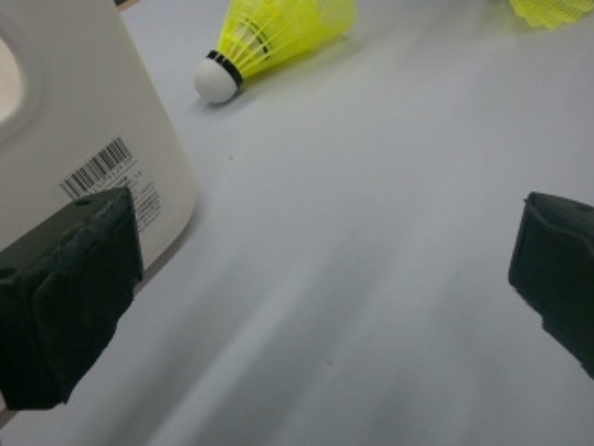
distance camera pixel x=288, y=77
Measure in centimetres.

26 centimetres

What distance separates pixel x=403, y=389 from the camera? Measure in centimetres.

12 centimetres

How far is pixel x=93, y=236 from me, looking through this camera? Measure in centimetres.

8 centimetres

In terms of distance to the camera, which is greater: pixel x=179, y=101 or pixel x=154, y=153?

pixel x=179, y=101

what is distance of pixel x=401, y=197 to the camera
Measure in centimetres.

17 centimetres

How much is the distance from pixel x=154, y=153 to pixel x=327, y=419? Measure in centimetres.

11 centimetres

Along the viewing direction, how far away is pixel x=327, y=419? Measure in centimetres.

12 centimetres

